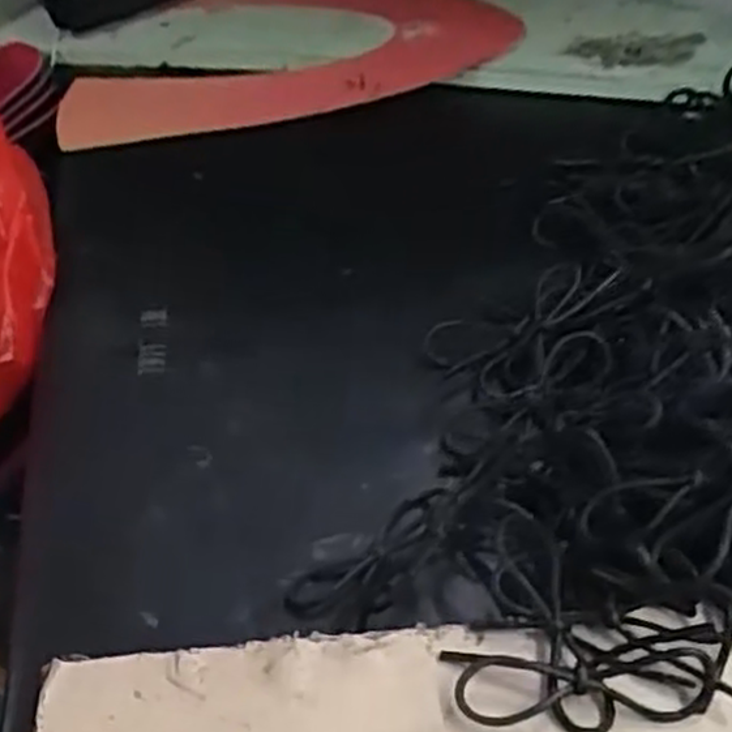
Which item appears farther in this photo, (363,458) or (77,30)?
(77,30)

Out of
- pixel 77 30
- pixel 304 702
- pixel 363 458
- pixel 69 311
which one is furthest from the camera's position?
pixel 77 30

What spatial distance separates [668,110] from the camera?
1.924 ft

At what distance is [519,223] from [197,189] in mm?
172

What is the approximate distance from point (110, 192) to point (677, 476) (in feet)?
1.133

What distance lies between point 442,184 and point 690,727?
328mm

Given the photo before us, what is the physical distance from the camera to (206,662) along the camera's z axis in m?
0.287

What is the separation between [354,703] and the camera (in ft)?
0.917

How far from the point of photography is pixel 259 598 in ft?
1.107

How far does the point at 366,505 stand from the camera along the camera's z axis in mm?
372

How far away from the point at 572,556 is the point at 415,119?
1.106ft

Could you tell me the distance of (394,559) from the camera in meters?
0.348

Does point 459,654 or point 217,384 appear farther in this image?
point 217,384

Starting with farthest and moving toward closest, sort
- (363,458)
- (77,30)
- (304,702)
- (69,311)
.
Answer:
(77,30)
(69,311)
(363,458)
(304,702)

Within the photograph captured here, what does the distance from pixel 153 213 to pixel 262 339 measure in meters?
0.113

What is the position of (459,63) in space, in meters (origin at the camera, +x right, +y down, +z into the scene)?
(0.050, -0.172, 0.614)

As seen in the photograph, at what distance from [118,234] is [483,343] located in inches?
8.06

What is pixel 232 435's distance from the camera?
39.7 centimetres

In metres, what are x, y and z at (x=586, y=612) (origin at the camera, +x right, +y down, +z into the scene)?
(0.070, 0.080, 0.308)

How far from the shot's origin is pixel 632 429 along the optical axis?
0.332 meters

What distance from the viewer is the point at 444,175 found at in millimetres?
542

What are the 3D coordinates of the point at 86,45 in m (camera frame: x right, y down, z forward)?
(-0.181, -0.201, 0.635)
